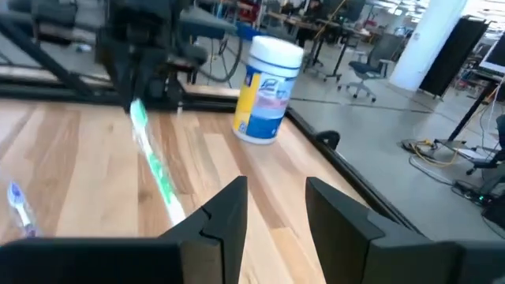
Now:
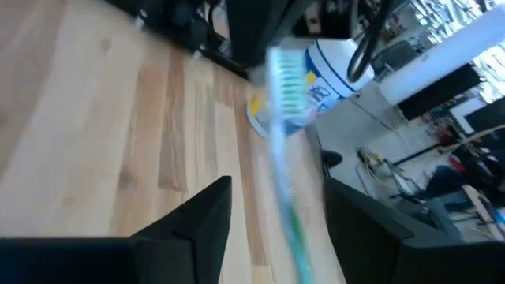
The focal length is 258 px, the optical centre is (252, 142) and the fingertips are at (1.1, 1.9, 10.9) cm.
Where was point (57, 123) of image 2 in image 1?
[88, 177]
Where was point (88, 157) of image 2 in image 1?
[113, 190]
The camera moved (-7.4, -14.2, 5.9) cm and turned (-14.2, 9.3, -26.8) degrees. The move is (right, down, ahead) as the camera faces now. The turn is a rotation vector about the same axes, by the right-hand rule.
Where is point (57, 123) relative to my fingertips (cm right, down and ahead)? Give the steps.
Match in image 1: (88, 177)
Lens distortion: small
Corrected for the turn = (88, 177) rotated by (14.2, -9.3, 26.8) degrees = (33, 13)
Parallax in y = 13 - 123 = -110 px
Pixels from centre = 13 - 142 = -129 px
Depth = (focal length * move down - pixels from centre * move ahead) / parallax = (258 * (-14.2) - (-129) * 5.9) / (-110) = (-3663.6 - (-761.1)) / (-110) = -2902.5 / (-110) = 26.4 cm
Right of the camera ~ -20.3 cm
Down from the camera ~ -2.0 cm
From the fingertips = (right, down, depth) - fingertips = (-20.3, -2.0, 26.4) - (1.1, 1.9, 10.9) = (-21.4, -3.9, 15.5) cm
If I closed now, would that point be between the fingertips? no
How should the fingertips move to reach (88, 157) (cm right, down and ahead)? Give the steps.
Match in image 1: (113, 190)
Lens distortion: small
Corrected for the turn = (113, 190) rotated by (14.2, -9.3, 26.8) degrees = (59, 42)
Parallax in y = 42 - 157 = -115 px
Pixels from centre = 42 - 142 = -100 px
Depth = (focal length * move down - pixels from centre * move ahead) / parallax = (258 * (-14.2) - (-100) * 5.9) / (-115) = (-3663.6 - (-590)) / (-115) = -3073.6 / (-115) = 26.7 cm
Right of the camera = (x - centre x) * depth / focal length = (88 - 252) * 26.7 / 258 = -17.0 cm
Down from the camera = (y - centre y) * depth / focal length = (157 - 142) * 26.7 / 258 = 1.6 cm
From the fingertips = (right, down, depth) - fingertips = (-17.0, 1.6, 26.7) - (1.1, 1.9, 10.9) = (-18.1, -0.3, 15.8) cm
If I closed now, would that point be between the fingertips? no
